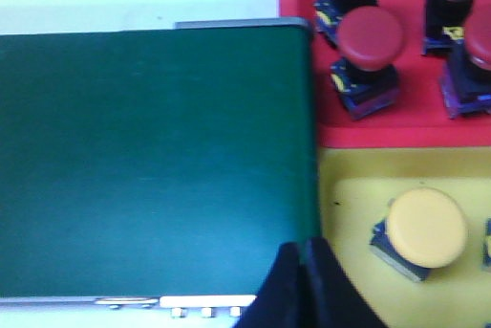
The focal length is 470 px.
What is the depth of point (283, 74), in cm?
26.4
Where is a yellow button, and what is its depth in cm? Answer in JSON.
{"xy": [426, 222], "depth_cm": 22.5}
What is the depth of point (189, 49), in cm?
27.0
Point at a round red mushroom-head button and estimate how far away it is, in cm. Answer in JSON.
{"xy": [369, 33], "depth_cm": 26.1}
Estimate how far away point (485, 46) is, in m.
0.257
